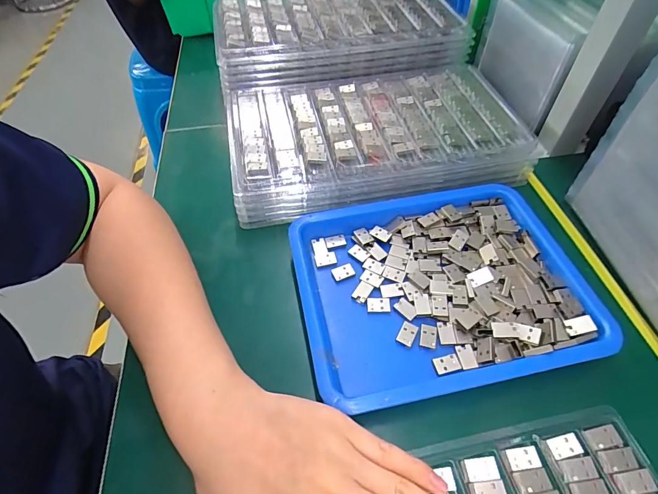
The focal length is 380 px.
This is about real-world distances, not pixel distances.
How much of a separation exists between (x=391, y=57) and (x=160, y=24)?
0.889 m

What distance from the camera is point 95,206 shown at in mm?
282

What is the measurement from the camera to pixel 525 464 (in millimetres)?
232

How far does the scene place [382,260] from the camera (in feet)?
1.083

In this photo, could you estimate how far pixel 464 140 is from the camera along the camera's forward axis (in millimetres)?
373

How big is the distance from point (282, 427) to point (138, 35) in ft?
4.165

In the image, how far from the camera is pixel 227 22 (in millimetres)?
469

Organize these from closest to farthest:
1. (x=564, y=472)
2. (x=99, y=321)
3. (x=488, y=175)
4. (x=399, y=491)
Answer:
(x=399, y=491) → (x=564, y=472) → (x=488, y=175) → (x=99, y=321)

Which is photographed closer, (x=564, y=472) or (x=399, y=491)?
(x=399, y=491)

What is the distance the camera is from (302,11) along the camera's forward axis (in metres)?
0.483

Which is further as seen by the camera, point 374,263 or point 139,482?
point 374,263

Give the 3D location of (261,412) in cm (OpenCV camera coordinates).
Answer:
(-3.8, 9.2, 21.1)

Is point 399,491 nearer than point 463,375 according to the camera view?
Yes

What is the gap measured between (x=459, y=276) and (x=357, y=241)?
92 mm

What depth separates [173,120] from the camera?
492 mm

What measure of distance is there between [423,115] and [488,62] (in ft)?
0.688

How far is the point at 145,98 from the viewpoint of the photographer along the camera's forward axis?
123.5 cm

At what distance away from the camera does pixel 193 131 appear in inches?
18.54

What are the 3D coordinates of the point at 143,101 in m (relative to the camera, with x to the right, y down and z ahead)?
(-0.615, -0.481, 1.251)

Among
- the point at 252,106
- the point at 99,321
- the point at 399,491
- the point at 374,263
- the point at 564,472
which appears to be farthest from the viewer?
the point at 99,321

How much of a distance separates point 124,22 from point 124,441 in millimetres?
1224

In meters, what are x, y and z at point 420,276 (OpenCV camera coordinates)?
(0.076, 0.024, 0.313)

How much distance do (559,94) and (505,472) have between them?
364mm
